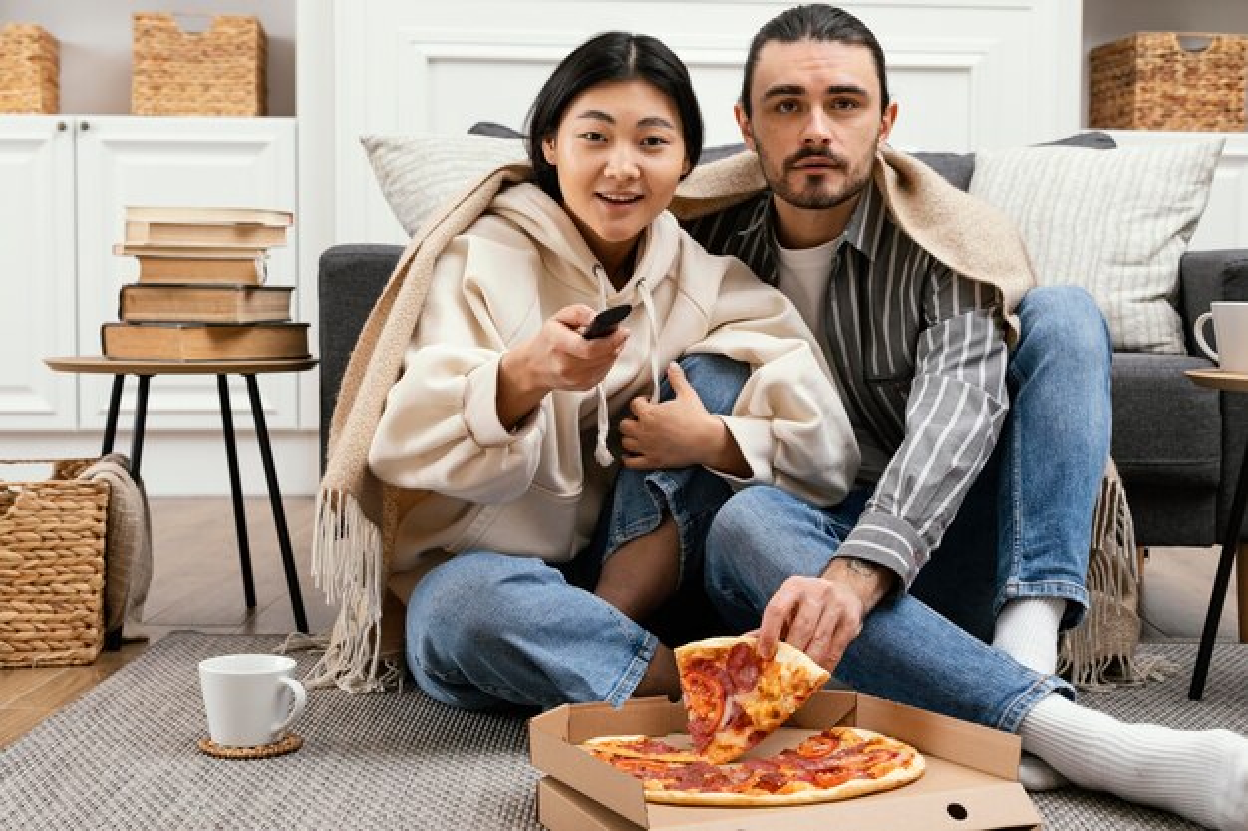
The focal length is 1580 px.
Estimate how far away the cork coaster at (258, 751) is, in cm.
151.5
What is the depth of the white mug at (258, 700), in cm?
150.8
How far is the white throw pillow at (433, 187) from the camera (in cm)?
233.7
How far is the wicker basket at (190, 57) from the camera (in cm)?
379.7
